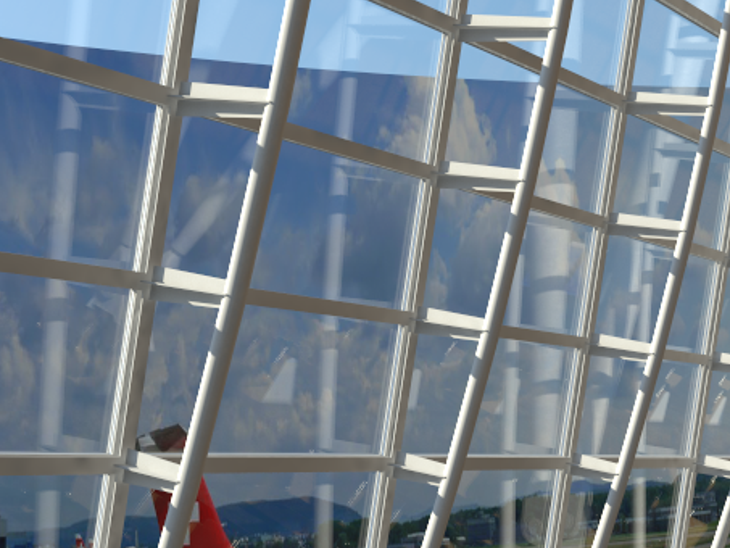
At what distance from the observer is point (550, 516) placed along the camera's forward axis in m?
12.9

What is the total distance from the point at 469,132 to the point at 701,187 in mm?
2445

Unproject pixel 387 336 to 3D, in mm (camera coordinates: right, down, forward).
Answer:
(174, 469, 10683)

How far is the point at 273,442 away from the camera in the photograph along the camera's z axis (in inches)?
386

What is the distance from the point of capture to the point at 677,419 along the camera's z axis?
14.7 meters

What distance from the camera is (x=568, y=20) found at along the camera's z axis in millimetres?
10253

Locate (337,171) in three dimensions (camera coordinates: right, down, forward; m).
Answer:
(-0.18, -0.71, 10.04)

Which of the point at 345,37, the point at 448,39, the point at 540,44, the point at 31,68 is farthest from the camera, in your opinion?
the point at 540,44

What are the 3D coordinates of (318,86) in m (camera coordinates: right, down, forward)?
(-0.31, -1.27, 9.80)

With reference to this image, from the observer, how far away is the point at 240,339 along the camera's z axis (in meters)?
9.46

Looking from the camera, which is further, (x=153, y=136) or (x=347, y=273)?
(x=347, y=273)

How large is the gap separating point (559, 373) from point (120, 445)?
514cm

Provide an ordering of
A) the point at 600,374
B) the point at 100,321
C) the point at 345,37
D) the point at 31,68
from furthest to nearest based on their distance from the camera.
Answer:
the point at 600,374 → the point at 345,37 → the point at 100,321 → the point at 31,68

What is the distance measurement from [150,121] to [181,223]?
26.3 inches

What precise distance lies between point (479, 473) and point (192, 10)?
4919 millimetres

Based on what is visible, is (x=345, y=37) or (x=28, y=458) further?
(x=345, y=37)

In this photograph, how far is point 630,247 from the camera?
13.5 metres

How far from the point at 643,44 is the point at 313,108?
183 inches

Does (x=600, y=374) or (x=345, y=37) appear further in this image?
(x=600, y=374)

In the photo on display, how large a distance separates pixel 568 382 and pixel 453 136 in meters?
2.95

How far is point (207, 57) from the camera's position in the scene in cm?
898

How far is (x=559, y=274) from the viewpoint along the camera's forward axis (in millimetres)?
12522

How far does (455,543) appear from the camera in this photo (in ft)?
38.3
